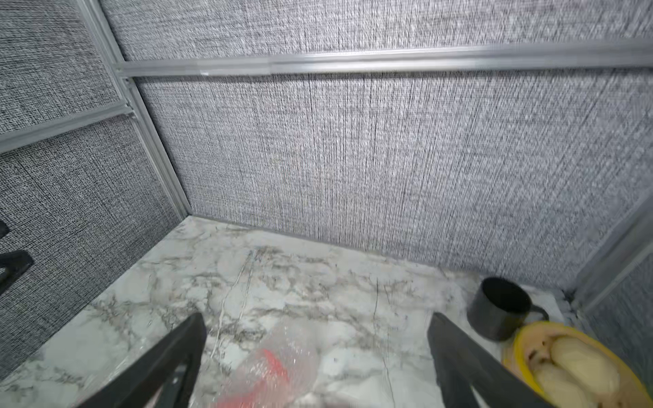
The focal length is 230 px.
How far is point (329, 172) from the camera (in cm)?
58.8
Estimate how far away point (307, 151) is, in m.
0.580
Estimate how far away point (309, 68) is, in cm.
45.7
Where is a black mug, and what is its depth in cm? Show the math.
Pixel: (495, 313)
Edge pixels: (481, 335), (524, 290)
Apparent size = √((524 − 481)² + (335 − 290)²) = 62 px
Physical size ≈ 11.9 cm
Depth = focal length × physical size / apparent size = 230 × 11.9 / 62 = 44.1 cm
